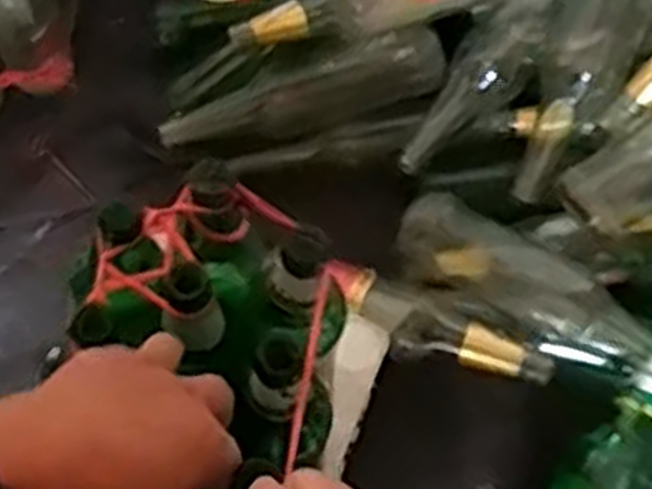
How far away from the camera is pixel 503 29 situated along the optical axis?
977mm

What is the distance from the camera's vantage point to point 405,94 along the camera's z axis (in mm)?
1012

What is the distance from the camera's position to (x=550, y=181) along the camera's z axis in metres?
0.970

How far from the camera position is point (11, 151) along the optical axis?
101.4cm

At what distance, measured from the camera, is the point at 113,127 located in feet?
3.365

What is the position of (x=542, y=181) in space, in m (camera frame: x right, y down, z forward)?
(0.182, -0.055, 0.973)

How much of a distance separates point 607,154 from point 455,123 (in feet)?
0.420

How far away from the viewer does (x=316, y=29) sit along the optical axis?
3.158 ft

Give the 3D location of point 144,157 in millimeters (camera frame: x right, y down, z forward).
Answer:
(-179, -85, 1013)

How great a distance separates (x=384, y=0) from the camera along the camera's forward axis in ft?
3.166

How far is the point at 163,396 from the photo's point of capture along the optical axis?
50.7 centimetres

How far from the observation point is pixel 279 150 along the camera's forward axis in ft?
3.292

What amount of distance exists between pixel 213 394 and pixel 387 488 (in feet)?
1.564

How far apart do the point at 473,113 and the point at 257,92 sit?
192mm

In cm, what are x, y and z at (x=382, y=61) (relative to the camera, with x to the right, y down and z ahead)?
(4.7, -16.8, 98.9)

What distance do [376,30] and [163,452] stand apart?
587mm
